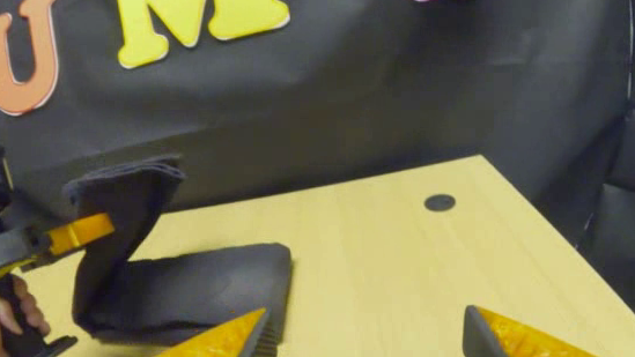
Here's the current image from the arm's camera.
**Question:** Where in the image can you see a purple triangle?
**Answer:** This image doesn't seem to have a purple triangle in it.

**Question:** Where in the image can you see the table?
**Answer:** (388,318)

